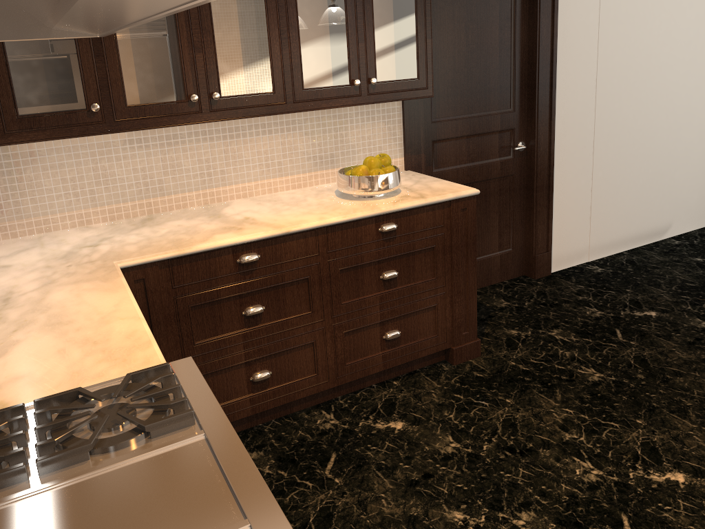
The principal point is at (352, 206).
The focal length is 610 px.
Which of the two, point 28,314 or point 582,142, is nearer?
point 28,314

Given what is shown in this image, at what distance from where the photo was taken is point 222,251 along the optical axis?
2.43 metres

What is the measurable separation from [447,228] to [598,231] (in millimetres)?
1961

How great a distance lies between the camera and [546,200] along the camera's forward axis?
13.4 ft

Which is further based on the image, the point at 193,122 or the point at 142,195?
the point at 142,195

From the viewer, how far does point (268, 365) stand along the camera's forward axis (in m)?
2.65

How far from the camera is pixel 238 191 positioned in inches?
120

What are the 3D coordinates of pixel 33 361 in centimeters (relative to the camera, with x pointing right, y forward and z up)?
(-80, 152, -39)

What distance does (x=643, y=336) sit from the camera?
330 cm

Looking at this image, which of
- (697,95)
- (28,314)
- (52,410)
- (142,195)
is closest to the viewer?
(52,410)

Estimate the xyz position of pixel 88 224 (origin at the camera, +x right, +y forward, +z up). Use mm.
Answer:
(-1191, 2742, -77)

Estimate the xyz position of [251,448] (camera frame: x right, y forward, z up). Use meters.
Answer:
(-0.43, 2.58, -1.02)

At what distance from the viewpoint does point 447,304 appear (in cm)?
305

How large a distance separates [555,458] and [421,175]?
1556 mm

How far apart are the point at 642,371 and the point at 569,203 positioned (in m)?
1.48

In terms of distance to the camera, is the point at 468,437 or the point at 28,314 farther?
the point at 468,437

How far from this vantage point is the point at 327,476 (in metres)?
2.38

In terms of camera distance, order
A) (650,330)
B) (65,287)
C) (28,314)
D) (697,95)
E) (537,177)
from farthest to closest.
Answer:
(697,95), (537,177), (650,330), (65,287), (28,314)

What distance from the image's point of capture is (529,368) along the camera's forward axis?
3.06 metres

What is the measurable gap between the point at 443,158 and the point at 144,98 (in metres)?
1.88

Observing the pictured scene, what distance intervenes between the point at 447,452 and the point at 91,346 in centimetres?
153

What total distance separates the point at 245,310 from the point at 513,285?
2.18 m

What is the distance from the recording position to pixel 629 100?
427 centimetres
